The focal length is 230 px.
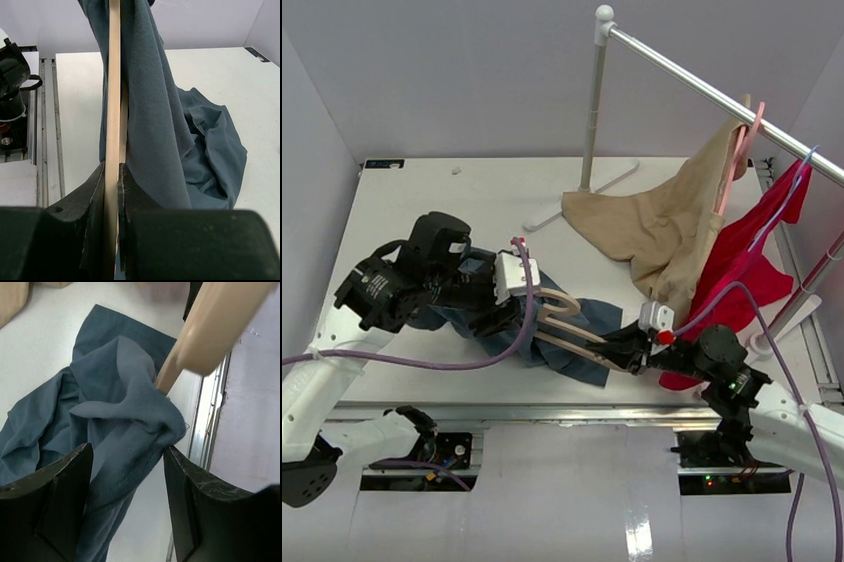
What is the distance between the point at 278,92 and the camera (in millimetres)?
660

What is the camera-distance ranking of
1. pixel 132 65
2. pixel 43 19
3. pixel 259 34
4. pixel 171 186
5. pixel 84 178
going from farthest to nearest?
pixel 259 34, pixel 43 19, pixel 84 178, pixel 171 186, pixel 132 65

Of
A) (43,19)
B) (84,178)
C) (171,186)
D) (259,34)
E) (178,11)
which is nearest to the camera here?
(171,186)

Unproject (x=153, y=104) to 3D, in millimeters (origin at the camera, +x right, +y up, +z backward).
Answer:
(9, 26, -170)

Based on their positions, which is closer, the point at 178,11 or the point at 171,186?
the point at 171,186

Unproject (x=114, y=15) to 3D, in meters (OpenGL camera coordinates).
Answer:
(-0.017, 0.080, -0.147)

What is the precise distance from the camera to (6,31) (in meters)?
0.62

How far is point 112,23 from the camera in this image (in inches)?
5.72

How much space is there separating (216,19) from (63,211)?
88.2 centimetres

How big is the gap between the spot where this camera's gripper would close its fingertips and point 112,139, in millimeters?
32

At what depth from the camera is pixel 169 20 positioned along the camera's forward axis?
743 millimetres

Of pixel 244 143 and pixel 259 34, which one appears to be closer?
pixel 244 143

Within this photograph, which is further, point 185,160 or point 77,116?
point 77,116

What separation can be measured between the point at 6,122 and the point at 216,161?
0.40 m

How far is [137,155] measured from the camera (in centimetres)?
18.4

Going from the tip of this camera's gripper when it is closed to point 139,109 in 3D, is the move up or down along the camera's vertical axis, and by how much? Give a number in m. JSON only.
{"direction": "up", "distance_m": 0.041}

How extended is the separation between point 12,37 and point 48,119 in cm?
34.2

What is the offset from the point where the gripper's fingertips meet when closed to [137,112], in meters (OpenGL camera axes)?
(0.015, 0.039, -0.023)

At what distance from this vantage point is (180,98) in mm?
565

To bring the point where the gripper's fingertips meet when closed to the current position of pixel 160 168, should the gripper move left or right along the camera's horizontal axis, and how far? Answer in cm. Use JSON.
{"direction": "right", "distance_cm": 3.4}

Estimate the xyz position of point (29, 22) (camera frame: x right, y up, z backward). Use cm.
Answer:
(-31.2, 33.3, -62.4)

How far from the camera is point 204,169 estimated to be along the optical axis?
15.38 inches

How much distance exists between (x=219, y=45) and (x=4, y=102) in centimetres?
76.5

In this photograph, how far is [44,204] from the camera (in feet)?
1.13

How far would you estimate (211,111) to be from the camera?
1.509ft

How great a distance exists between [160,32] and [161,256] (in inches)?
32.36

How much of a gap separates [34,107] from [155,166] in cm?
41.5
